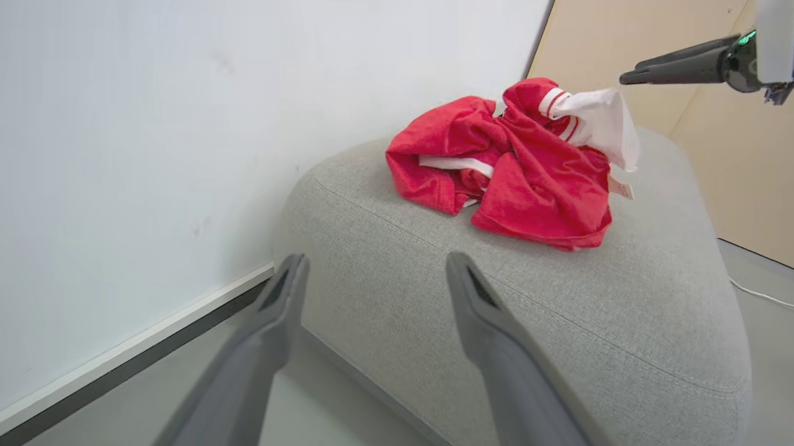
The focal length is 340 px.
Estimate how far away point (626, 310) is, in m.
0.307
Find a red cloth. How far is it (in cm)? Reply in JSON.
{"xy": [544, 199], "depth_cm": 34.5}
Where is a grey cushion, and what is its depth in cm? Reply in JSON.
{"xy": [625, 307], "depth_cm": 30.9}
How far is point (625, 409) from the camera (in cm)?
28.4
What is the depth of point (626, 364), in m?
0.288
